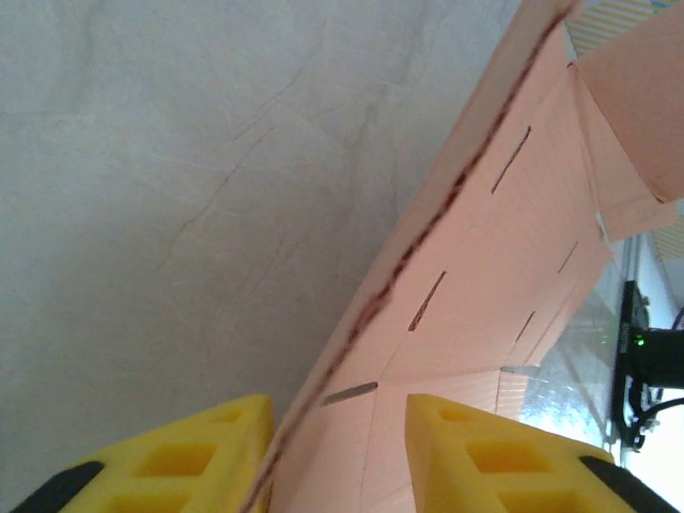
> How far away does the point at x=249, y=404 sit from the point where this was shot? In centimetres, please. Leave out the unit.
8.3
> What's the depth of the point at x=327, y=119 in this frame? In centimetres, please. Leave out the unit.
18.7
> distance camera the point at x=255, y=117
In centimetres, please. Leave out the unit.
16.0
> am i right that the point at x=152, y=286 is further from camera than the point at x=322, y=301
No
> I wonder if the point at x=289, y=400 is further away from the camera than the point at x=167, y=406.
Yes
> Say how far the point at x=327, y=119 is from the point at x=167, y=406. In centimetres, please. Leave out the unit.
13.2
